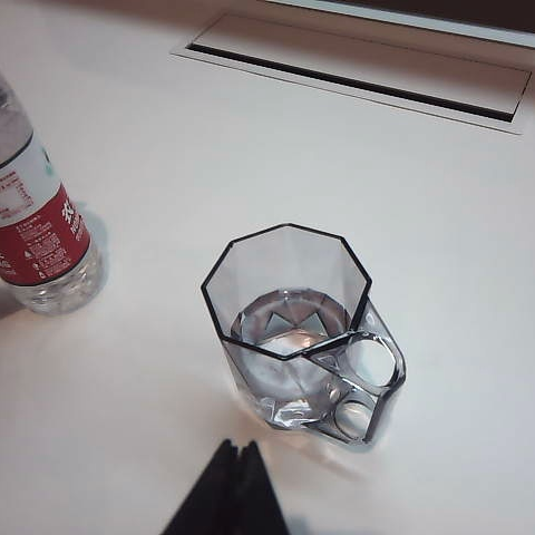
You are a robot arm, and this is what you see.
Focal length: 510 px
(1) Operator question: is the bottle to the gripper's left in this view?
Solution: Yes.
(2) What advance is still needed to bring the fingertips level with the bottle?
Solution: Roughly 19.9 centimetres.
